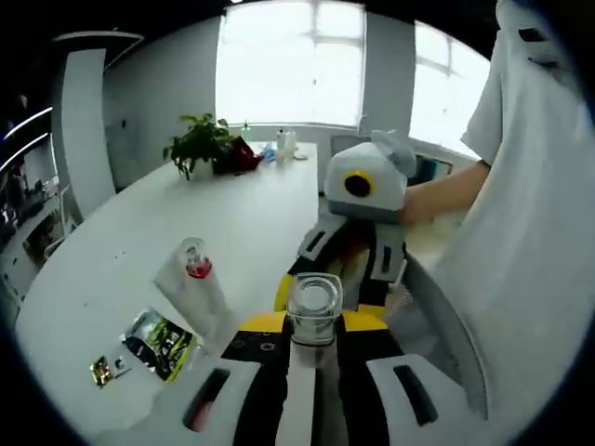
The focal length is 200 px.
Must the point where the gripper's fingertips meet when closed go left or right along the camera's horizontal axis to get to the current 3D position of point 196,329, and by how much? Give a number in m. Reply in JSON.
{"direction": "left", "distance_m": 0.164}

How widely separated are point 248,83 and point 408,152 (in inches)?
97.17

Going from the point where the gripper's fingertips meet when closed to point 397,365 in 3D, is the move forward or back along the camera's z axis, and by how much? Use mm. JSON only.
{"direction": "back", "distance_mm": 75}

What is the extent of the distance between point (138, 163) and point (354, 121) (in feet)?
10.688

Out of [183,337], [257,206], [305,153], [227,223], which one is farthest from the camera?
[305,153]

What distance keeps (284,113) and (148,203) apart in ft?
6.239

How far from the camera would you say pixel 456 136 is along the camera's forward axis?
1927mm

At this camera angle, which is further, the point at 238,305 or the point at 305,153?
the point at 305,153

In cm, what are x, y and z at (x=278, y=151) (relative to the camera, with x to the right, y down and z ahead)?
(-14.0, -43.2, 113.9)

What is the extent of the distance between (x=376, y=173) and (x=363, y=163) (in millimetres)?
13

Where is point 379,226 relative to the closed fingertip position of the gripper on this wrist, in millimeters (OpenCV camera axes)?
(78, -47, 55)

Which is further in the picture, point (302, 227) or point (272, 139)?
point (272, 139)

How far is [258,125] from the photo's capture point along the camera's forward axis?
2.125 meters

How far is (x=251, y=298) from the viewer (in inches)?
14.64

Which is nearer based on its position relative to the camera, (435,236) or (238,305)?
(238,305)

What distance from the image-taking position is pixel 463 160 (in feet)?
6.662

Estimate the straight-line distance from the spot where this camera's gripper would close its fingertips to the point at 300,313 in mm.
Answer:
31

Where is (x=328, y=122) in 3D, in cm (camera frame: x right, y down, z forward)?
(32.1, -119.6, 211.0)

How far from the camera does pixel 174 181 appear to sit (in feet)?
3.002

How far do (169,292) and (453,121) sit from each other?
313.9cm

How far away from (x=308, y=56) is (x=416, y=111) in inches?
57.71

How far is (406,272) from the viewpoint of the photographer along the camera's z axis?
8.59 inches

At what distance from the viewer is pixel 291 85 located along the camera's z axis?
1.883 metres

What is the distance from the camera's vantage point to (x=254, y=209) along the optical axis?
0.675 metres

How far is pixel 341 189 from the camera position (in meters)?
0.172

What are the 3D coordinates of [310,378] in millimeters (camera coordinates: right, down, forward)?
(13, 246, 241)

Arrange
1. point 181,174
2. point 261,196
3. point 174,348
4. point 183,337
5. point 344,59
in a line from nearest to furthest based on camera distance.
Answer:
1. point 174,348
2. point 183,337
3. point 261,196
4. point 181,174
5. point 344,59
